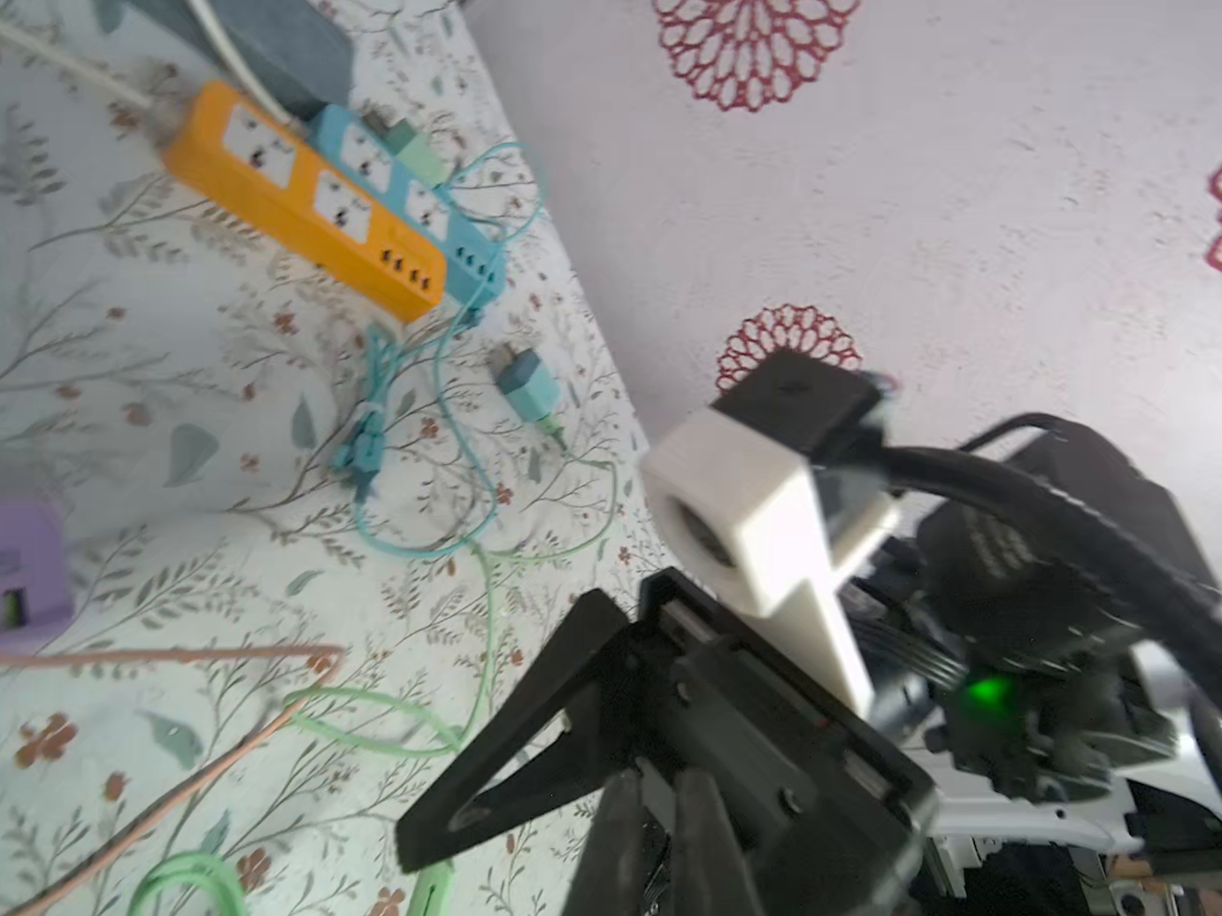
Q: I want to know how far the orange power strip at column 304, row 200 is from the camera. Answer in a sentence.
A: The image puts the orange power strip at column 304, row 200 at a depth of 34.8 cm.
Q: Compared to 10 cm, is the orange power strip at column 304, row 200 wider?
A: no
